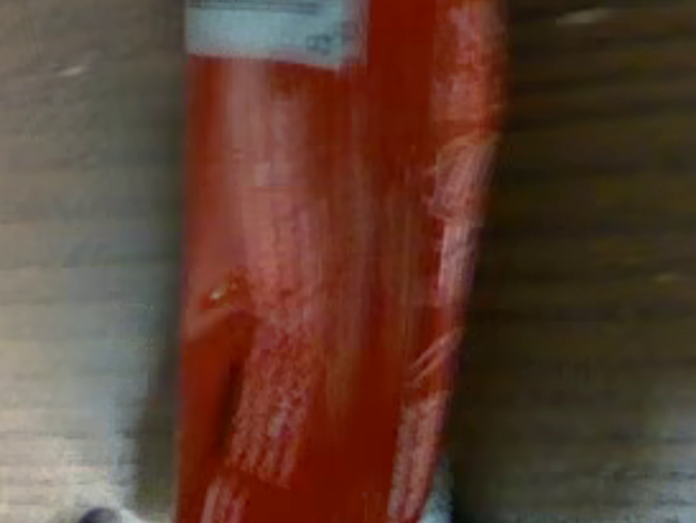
Which is at less depth: the spot at pixel (437,26) or the spot at pixel (455,483)?
[A] the spot at pixel (455,483) [B] the spot at pixel (437,26)
Answer: [B] the spot at pixel (437,26)
Need depth of the spot at pixel (184,511) from the camera.
[A] 6.2 cm [B] 18.1 cm [C] 12.7 cm [D] 8.9 cm
Answer: [D] 8.9 cm
What is the depth value of the spot at pixel (679,98)?
[A] 8.0 cm [B] 4.7 cm
Answer: [A] 8.0 cm
How much is the distance from the spot at pixel (217,470) to the spot at pixel (406,452), in cm?
Answer: 2.0 cm.
Taking depth into account, what's the distance between the spot at pixel (455,483) and the spot at pixel (689,243)?
[A] 3.6 cm [B] 2.2 cm
Answer: [A] 3.6 cm
